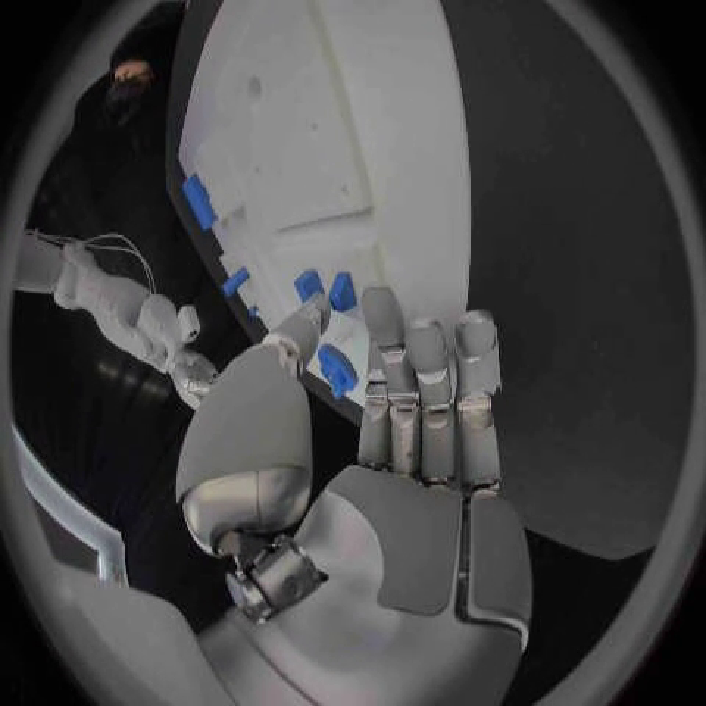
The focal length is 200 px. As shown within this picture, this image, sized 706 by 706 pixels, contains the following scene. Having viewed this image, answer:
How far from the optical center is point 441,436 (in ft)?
0.28

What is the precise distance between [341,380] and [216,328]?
1105mm

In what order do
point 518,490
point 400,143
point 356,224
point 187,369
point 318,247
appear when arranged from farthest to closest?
point 187,369, point 518,490, point 318,247, point 356,224, point 400,143

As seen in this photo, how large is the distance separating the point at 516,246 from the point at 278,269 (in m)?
0.21

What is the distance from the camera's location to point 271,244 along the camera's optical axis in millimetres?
180

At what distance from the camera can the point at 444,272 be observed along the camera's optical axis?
0.307 ft

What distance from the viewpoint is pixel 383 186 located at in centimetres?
8.5

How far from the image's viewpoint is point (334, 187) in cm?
9.2

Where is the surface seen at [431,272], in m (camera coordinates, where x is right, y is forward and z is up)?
(0.041, 0.099, 0.035)

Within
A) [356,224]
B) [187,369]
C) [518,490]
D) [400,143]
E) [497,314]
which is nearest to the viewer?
[400,143]

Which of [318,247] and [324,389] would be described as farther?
[324,389]

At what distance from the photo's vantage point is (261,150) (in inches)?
3.98

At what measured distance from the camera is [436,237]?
86 millimetres

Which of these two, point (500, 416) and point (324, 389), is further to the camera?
point (324, 389)

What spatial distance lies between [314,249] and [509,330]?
0.432 ft

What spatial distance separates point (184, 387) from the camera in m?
0.27

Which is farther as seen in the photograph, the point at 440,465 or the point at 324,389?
the point at 324,389

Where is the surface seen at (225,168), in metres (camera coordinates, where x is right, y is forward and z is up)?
(-0.125, 0.134, 0.143)

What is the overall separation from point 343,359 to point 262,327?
30.5 centimetres

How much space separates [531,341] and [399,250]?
8.4 cm

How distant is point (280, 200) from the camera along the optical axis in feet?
0.40

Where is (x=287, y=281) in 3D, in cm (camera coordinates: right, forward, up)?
(-7.3, 19.9, 6.1)

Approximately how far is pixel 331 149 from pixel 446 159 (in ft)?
0.18
